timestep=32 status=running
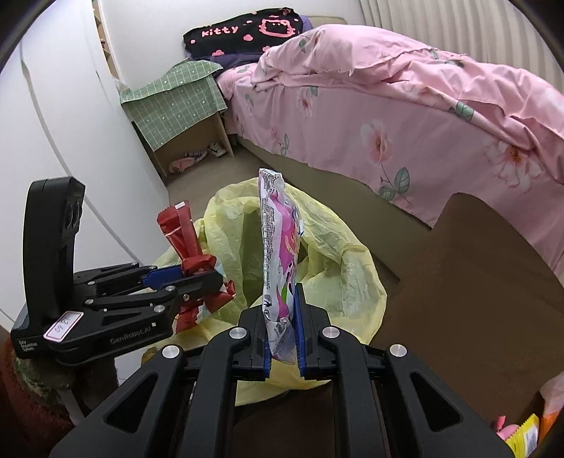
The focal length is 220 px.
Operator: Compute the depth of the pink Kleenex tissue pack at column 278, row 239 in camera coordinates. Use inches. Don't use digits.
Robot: four inches
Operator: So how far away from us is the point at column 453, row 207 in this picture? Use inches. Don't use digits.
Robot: eight inches
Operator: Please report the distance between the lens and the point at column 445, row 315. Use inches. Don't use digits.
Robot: five inches
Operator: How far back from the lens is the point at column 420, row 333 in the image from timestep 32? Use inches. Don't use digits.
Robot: five inches
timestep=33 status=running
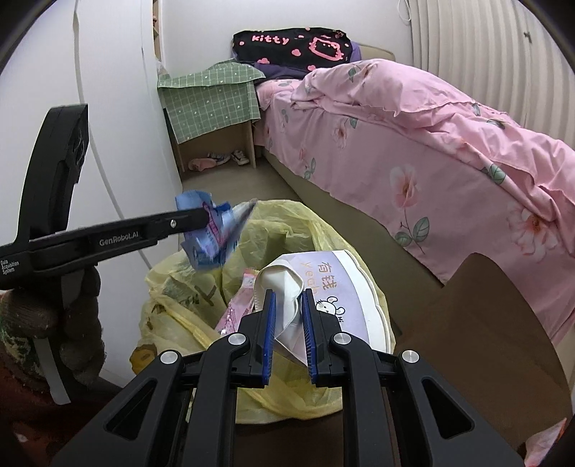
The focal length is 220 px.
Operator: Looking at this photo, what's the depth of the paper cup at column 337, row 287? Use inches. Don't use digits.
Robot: six inches
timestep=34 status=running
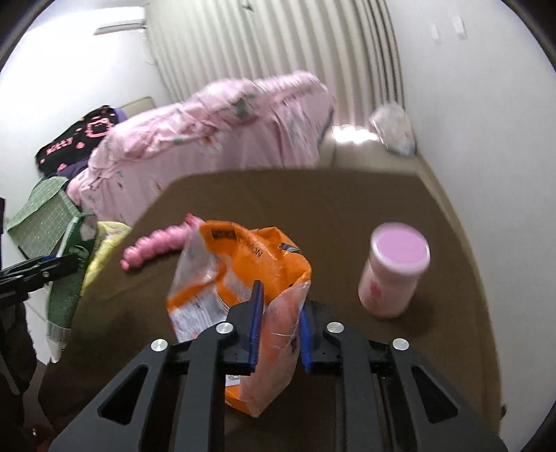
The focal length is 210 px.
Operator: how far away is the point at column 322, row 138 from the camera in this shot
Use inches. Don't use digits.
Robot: thirty-nine inches
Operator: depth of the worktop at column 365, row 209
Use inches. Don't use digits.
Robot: eleven inches
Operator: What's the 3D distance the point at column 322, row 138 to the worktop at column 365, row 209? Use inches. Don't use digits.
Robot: thirty-three inches
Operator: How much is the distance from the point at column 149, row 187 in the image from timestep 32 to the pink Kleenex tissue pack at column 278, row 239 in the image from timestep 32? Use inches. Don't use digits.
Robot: forty-six inches
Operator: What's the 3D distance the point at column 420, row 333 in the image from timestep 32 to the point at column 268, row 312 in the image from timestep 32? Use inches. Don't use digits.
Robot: five inches
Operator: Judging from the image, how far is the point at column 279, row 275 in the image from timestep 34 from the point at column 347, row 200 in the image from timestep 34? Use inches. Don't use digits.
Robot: nine inches
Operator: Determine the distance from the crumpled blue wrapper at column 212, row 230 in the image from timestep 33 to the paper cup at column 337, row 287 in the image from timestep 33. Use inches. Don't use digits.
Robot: four inches
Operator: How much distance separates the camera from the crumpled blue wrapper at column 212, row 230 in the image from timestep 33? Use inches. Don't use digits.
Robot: seven inches
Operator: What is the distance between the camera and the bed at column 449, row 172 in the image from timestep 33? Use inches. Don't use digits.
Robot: thirteen inches
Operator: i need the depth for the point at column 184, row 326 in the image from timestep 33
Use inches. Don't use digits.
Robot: six inches
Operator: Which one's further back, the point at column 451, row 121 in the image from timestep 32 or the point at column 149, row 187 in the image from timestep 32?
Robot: the point at column 149, row 187 in the image from timestep 32
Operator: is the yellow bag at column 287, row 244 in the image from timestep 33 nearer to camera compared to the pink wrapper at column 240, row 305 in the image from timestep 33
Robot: no
